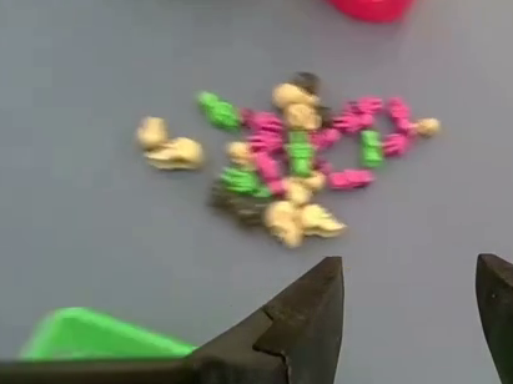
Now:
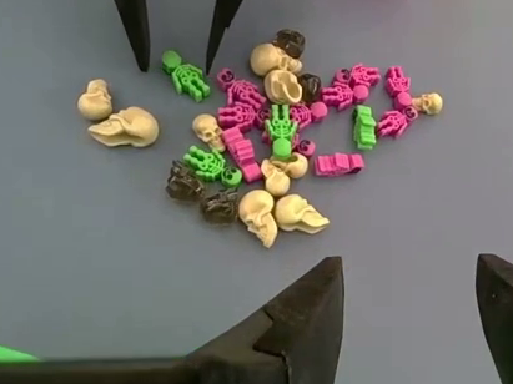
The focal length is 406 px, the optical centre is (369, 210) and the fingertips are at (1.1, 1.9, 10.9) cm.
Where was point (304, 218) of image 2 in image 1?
[320, 224]
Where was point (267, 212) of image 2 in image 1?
[290, 219]
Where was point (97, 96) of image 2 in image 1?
[151, 129]
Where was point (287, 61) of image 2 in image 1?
[303, 96]
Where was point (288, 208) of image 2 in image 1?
[307, 216]
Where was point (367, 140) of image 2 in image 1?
[374, 158]
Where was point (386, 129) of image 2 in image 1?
[390, 149]
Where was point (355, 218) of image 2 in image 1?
[367, 224]
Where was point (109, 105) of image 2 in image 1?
[161, 136]
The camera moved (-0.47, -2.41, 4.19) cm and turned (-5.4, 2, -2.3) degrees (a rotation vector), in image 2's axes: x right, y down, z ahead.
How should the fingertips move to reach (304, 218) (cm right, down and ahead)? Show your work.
Match in image 1: (320, 224)
Lens distortion: small
With the camera's turn undone = (320, 224) rotated by (5.4, -2, 2.3) degrees = (306, 183)
Disparity in y = 183 - 218 = -35 px
Pixels from centre = 183 - 210 = -27 px
Depth = (focal length * move down - pixels from centre * move ahead) / disparity = (406 * (-2.41) - (-27) * 4.19) / (-35) = (-978.46 - (-113.13)) / (-35) = -865.33 / (-35) = 24.7 cm
Right of the camera = (x - centre x) * depth / focal length = (304 - 369) * 24.7 / 406 = -4.0 cm
Down from the camera = (y - centre y) * depth / focal length = (218 - 210) * 24.7 / 406 = 0.5 cm
Offset = (right, down, depth) - fingertips = (-4.0, 0.5, 24.7) - (1.1, 1.9, 10.9) = (-5.1, -1.4, 13.8) cm
Would the fingertips close on that exact spot? no
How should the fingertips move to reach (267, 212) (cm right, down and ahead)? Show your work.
Match in image 1: (290, 219)
Lens distortion: small
With the camera's turn undone = (290, 219) rotated by (5.4, -2, 2.3) degrees = (275, 177)
Disparity in y = 177 - 212 = -35 px
Pixels from centre = 177 - 210 = -33 px
Depth = (focal length * move down - pixels from centre * move ahead) / disparity = (406 * (-2.41) - (-33) * 4.19) / (-35) = (-978.46 - (-138.27)) / (-35) = -840.19 / (-35) = 24.0 cm
Right of the camera = (x - centre x) * depth / focal length = (267 - 369) * 24.0 / 406 = -6.0 cm
Down from the camera = (y - centre y) * depth / focal length = (212 - 210) * 24.0 / 406 = 0.1 cm
Offset = (right, down, depth) - fingertips = (-6.0, 0.1, 24.0) - (1.1, 1.9, 10.9) = (-7.1, -1.8, 13.1) cm
Would the fingertips close on that exact spot? no
